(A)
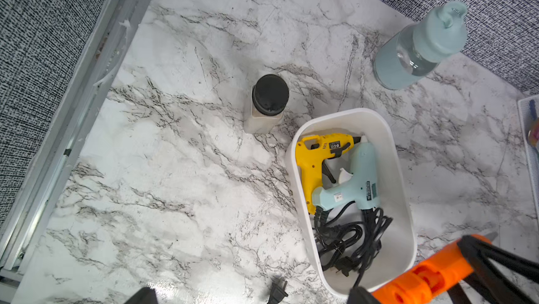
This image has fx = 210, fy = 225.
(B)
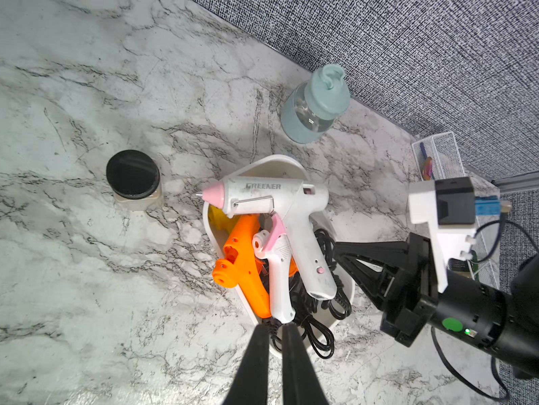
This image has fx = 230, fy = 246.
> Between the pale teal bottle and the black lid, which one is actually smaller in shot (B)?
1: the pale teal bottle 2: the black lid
2: the black lid
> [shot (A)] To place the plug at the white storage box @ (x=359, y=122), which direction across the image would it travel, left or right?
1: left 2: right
2: right
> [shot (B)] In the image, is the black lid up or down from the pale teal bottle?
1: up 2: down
2: down
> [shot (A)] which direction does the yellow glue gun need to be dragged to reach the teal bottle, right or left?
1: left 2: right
2: right
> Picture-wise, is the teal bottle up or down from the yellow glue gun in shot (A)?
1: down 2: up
2: up
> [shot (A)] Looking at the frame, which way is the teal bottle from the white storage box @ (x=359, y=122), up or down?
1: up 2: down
1: up
